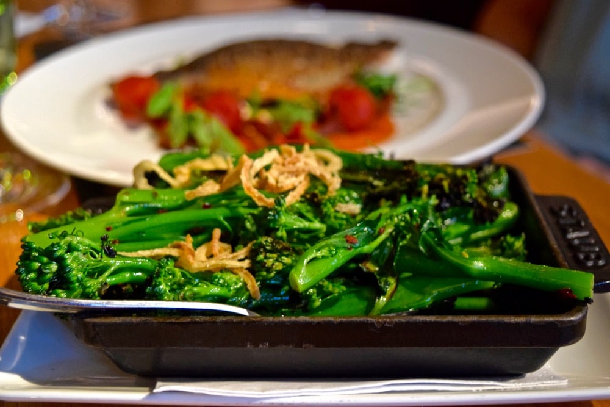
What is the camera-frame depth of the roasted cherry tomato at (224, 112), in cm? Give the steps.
Edges: (203, 99), (239, 128)
Physical span across the line of sight ≈ 2.4 cm
Apparent span = √((239 − 203)² + (128 − 99)²) = 46 px
Focal length ≈ 1520 px
Distance from the camera = focal length × physical span / apparent span = 1520 × 2.4 / 46 = 79.3 cm
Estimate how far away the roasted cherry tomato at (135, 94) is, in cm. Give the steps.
Edges: (111, 86), (158, 86)
Physical span across the line of sight ≈ 2.5 cm
Apparent span = 158 − 111 = 47 px
Distance from the camera = focal length × physical span / apparent span = 1520 × 2.5 / 47 = 80.9 cm
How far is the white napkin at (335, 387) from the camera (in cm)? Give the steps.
Edges: (157, 392), (564, 377)
Physical span across the line of sight ≈ 12.6 cm
Apparent span = √((564 − 157)² + (392 − 377)²) = 407 px
Distance from the camera = focal length × physical span / apparent span = 1520 × 12.6 / 407 = 47.1 cm
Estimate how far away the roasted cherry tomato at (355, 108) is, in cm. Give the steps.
Edges: (330, 107), (376, 107)
Physical span across the line of sight ≈ 2.4 cm
Apparent span = 376 − 330 = 46 px
Distance from the camera = focal length × physical span / apparent span = 1520 × 2.4 / 46 = 79.3 cm
